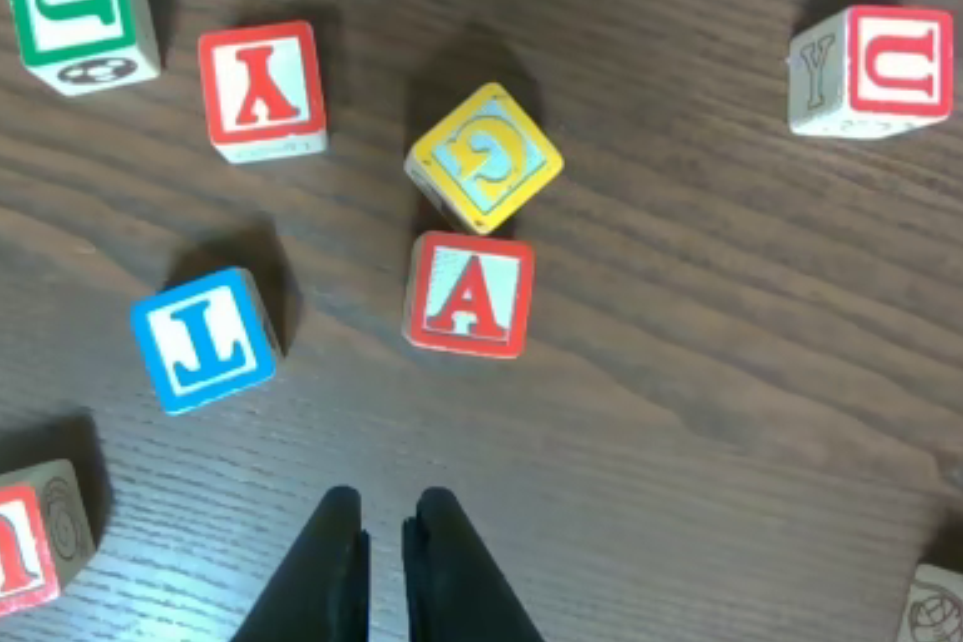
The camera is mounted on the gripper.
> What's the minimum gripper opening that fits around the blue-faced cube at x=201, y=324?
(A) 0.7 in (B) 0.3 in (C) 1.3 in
(C) 1.3 in
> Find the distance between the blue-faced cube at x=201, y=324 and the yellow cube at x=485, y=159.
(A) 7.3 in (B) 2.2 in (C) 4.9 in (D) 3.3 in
(D) 3.3 in
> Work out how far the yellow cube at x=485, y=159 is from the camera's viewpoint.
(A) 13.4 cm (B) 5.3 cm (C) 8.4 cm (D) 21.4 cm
(D) 21.4 cm
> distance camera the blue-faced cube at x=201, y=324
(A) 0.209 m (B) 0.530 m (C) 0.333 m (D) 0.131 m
(A) 0.209 m
